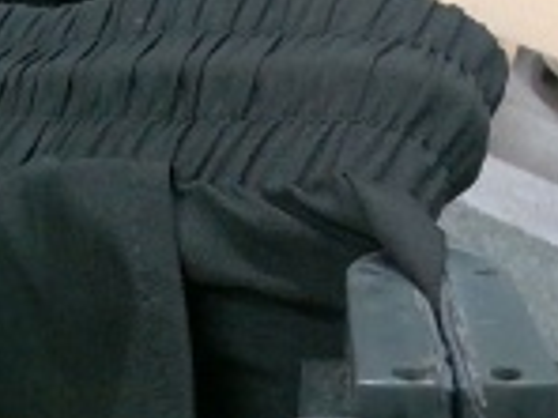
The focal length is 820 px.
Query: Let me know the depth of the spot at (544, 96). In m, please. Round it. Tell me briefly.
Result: Estimated at 1.96 metres.
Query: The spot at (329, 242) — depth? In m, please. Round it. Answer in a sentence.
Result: I'd estimate 0.13 metres.
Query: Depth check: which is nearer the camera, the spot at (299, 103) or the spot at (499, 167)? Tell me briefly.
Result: Going with the spot at (299, 103).
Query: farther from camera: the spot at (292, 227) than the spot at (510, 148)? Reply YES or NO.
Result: NO
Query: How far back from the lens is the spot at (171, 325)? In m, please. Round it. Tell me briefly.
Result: Approximately 0.13 metres.
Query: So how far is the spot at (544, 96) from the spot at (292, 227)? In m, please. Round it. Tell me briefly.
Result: roughly 1.95 metres
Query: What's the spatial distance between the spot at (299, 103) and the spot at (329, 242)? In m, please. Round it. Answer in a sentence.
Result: I get 0.03 metres.
